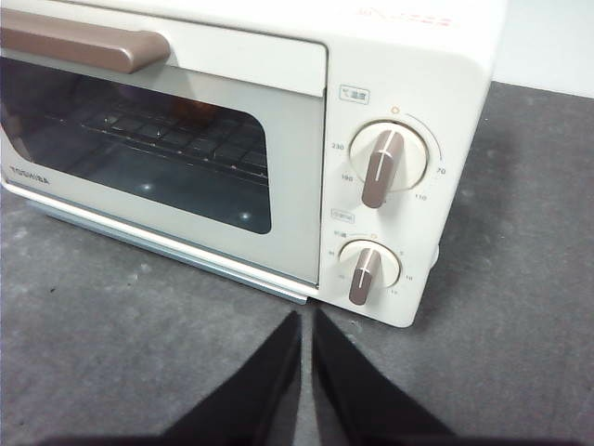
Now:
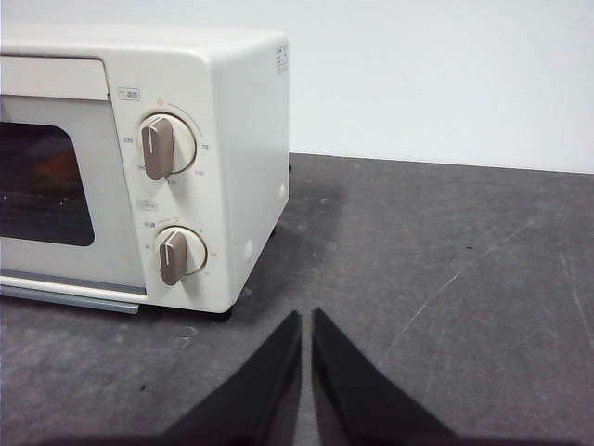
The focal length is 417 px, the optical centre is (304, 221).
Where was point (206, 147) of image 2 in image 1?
[442, 171]
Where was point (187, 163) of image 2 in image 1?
[408, 185]
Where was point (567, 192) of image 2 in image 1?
out of view
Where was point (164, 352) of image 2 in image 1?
hidden
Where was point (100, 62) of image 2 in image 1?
[323, 49]
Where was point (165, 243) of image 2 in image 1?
[363, 268]
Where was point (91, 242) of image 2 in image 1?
[267, 232]
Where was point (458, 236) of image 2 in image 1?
out of view
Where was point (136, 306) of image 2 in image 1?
[305, 297]
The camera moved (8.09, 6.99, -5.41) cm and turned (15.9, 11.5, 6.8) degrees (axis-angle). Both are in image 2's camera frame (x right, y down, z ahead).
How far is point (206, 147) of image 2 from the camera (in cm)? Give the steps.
Match in image 1: (442, 171)
Lens distortion: small
With the camera's turn undone = (442, 171) rotated by (-15.9, -11.5, -6.8) degrees = (354, 277)
Parallax in x = 354 − 206 = 148 px
Pixels from centre = 354 − 304 = 50 px
Depth = (focal length × move right − pixels from centre × move ahead) / parallax = (417 × 8.09 − 50 × (-5.41)) / 148 = (3373.53 − (-270.5)) / 148 = 3644.03 / 148 = 24.6 cm
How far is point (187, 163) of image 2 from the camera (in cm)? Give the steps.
Match in image 1: (408, 185)
Lens distortion: small
With the camera's turn undone = (408, 185) rotated by (-15.9, -11.5, -6.8) degrees = (325, 294)
Parallax in x = 325 − 187 = 138 px
Pixels from centre = 325 − 304 = 21 px
Depth = (focal length × move right − pixels from centre × move ahead) / parallax = (417 × 8.09 − 21 × (-5.41)) / 138 = (3373.53 − (-113.61)) / 138 = 3487.14 / 138 = 25.3 cm
